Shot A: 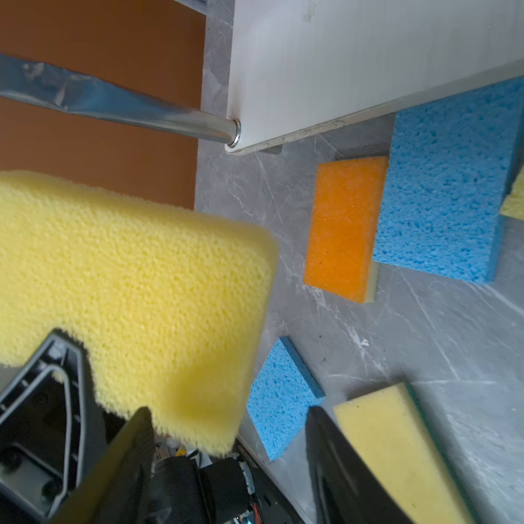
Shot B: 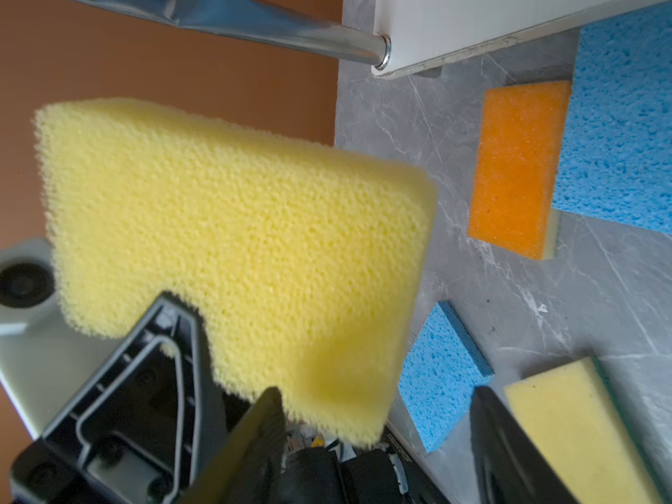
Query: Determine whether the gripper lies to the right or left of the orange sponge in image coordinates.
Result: left
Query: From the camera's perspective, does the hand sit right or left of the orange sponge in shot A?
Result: left
